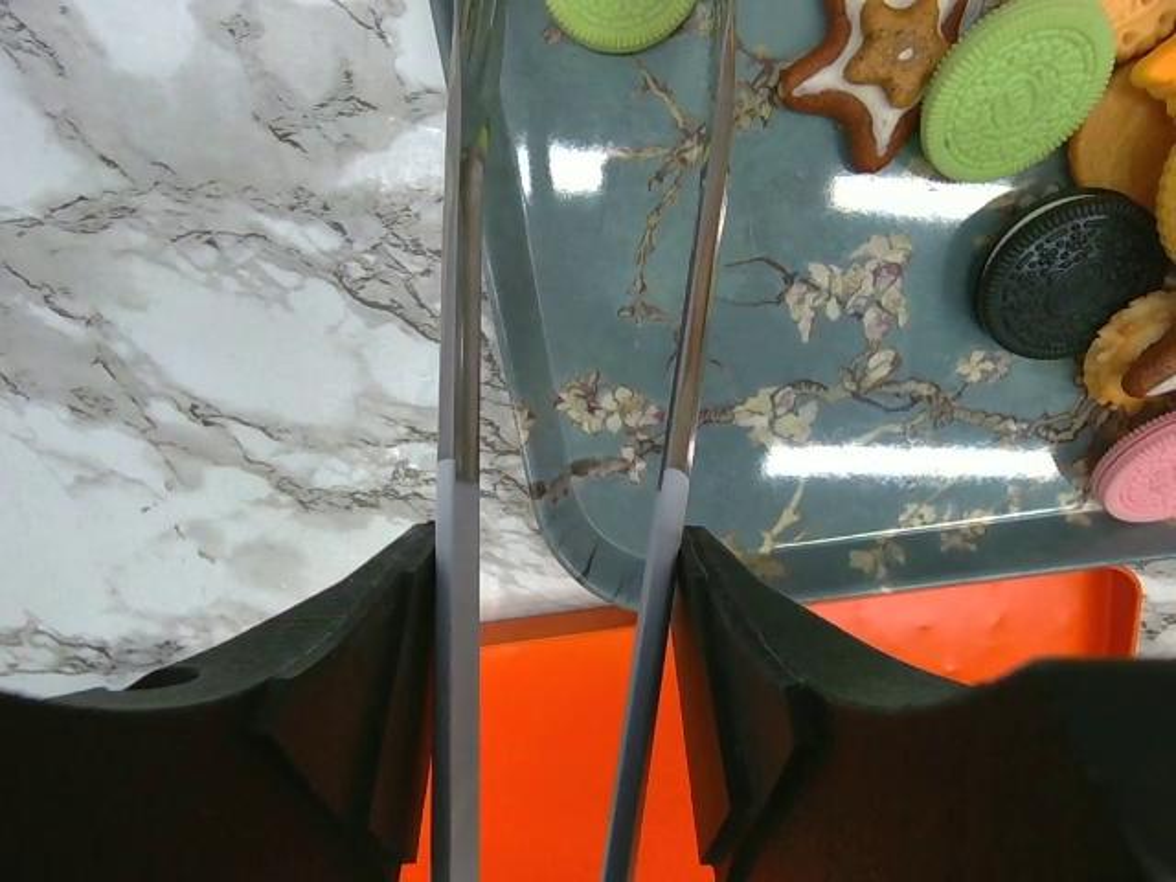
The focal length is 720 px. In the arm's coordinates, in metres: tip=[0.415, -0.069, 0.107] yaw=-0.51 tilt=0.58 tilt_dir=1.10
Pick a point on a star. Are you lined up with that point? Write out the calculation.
Star: at (882, 56)
Going straight down, the gripper lands at: (579, 432)
Offset right in the picture ≈ 0.076 m
Offset up in the picture ≈ 0.103 m
Picture right, in the arm's axes = (cos(yaw), sin(yaw)) = (cos(-0.51), sin(-0.51)) = (0.873, -0.488)
Picture up, in the arm's axes = (-sin(yaw), cos(yaw)) = (0.488, 0.873)
Move = offset right × picture right + offset up × picture up = 0.076 × (0.873, -0.488) + 0.103 × (0.488, 0.873) = (0.117, 0.053) m
New position = tip + move = (0.415, -0.069) + (0.117, 0.053) = (0.532, -0.016) m
Distance to move = √(0.117² + 0.053²) = 0.128 m
Lined up (within 0.02 m)? 0.128 ≥ 0.02, so no
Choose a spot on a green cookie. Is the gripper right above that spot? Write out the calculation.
Green cookie: at (1015, 87)
Going straight down, the gripper lands at: (579, 432)
Offset right in the picture ≈ 0.106 m
Offset up in the picture ≈ 0.095 m
Picture right, in the arm's axes = (cos(yaw), sin(yaw)) = (cos(-0.51), sin(-0.51)) = (0.873, -0.488)
Picture up, in the arm's axes = (-sin(yaw), cos(yaw)) = (0.488, 0.873)
Move = offset right × picture right + offset up × picture up = 0.106 × (0.873, -0.488) + 0.095 × (0.488, 0.873) = (0.139, 0.031) m
New position = tip + move = (0.415, -0.069) + (0.139, 0.031) = (0.554, -0.038) m
Distance to move = √(0.139² + 0.031²) = 0.142 m
Lined up (within 0.02 m)? 0.142 ≥ 0.02, so no
